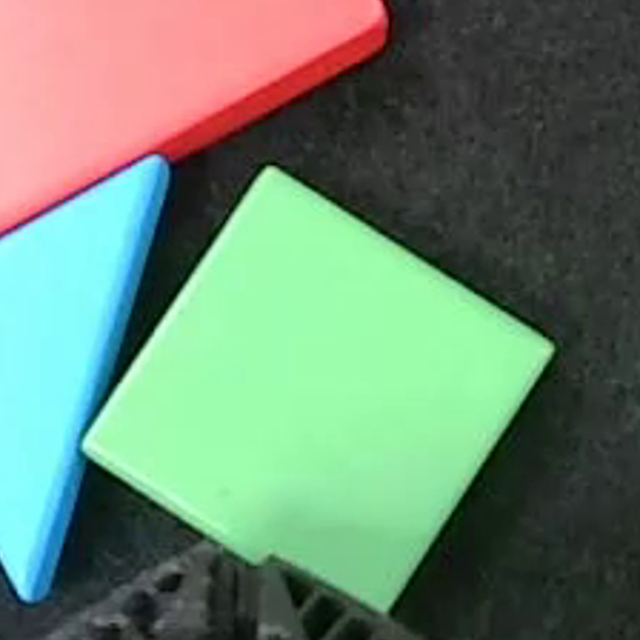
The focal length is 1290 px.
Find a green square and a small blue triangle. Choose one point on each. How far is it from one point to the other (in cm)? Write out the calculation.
Green square: at (321, 392), depth ≈ 12.8 cm
Small blue triangle: at (4, 341), depth ≈ 13.0 cm
Gap across the image ≈ 3.2 cm
Depth gap = 13.0 - 12.8 = 0.2 cm
Distance = √(gap across the image² + depth gap²) = √(3.2² + 0.2²) = 3.2 cm
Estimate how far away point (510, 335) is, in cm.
12.9
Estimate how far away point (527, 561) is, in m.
0.136
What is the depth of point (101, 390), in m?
0.131
